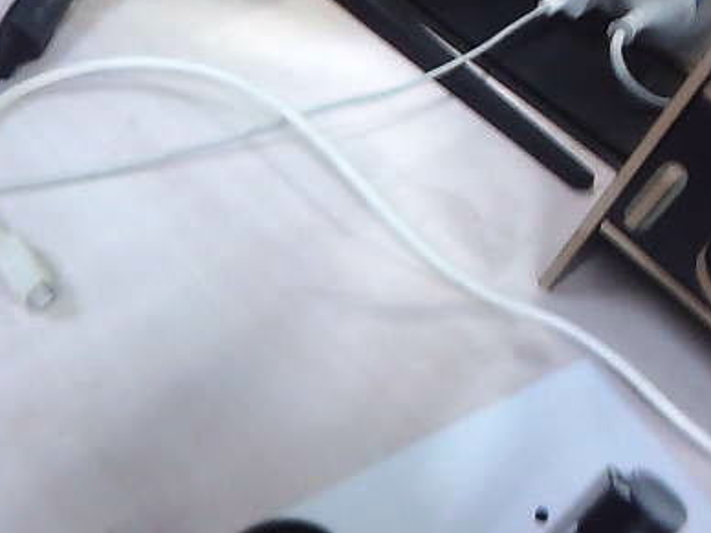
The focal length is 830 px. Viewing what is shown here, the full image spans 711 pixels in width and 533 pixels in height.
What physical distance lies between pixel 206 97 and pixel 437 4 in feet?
0.501

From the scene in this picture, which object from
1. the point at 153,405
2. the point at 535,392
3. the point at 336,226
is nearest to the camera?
the point at 153,405

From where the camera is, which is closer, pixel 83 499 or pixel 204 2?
pixel 83 499

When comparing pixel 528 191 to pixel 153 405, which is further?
pixel 528 191

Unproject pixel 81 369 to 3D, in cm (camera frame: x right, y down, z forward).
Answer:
(-8.7, 3.3, 26.4)

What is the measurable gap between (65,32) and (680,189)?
0.260 meters

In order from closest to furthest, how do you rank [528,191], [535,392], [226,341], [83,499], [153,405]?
[83,499] < [153,405] < [226,341] < [535,392] < [528,191]

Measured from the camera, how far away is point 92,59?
1.161 feet

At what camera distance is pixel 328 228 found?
33.0 cm

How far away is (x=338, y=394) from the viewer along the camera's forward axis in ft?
0.933

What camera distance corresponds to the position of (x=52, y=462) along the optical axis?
0.244 m

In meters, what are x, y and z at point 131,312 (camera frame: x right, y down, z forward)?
(-0.077, 0.016, 0.282)

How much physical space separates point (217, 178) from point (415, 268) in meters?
0.087

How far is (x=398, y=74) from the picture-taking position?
40.5 cm

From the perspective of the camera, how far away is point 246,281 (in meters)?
0.303

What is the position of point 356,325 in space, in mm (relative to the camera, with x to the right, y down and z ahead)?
(0, 21, 305)

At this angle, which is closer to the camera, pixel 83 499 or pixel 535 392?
pixel 83 499

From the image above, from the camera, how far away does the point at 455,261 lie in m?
0.338

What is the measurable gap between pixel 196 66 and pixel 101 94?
0.144ft

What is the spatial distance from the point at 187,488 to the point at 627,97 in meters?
0.307

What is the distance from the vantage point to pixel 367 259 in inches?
12.83

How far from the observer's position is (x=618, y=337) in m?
0.335

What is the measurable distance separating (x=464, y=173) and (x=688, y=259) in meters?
0.114
